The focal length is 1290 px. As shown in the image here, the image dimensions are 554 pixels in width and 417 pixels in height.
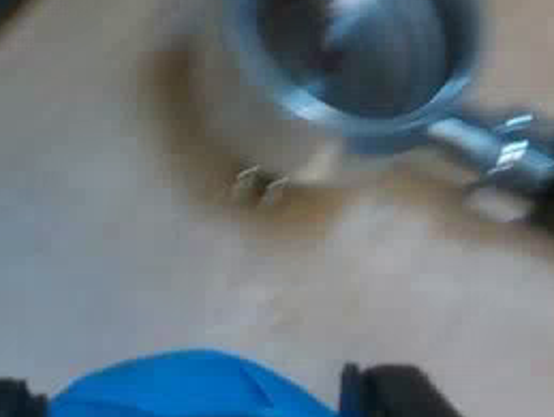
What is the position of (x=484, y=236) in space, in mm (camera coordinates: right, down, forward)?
(53, 7, 341)

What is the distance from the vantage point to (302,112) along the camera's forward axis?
27.2cm

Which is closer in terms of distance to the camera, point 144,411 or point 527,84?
point 144,411

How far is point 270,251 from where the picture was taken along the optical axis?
331 mm

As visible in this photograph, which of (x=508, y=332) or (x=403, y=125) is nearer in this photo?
(x=403, y=125)

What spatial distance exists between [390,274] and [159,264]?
59mm

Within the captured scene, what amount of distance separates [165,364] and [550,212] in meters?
0.183

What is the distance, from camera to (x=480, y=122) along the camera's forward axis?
314 mm

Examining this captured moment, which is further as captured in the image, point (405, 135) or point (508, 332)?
point (508, 332)

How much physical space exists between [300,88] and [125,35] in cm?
7.6

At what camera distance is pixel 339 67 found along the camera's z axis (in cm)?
30.3

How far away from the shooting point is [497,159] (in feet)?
1.019

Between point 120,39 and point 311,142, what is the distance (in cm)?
9.1

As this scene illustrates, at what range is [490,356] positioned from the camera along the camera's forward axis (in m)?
0.328

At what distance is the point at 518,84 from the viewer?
0.361 meters

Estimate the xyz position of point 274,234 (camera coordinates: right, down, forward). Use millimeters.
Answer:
(-1, 7, 333)

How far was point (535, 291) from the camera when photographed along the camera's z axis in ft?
1.105

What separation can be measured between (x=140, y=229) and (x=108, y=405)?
183 mm

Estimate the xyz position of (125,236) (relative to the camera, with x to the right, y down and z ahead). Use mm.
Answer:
(-38, 7, 326)

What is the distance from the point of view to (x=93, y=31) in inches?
13.72

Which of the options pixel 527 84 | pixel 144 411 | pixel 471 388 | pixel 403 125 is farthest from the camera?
pixel 527 84

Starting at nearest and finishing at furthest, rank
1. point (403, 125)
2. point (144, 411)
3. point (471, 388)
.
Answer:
point (144, 411) → point (403, 125) → point (471, 388)

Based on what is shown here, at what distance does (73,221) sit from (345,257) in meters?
0.070
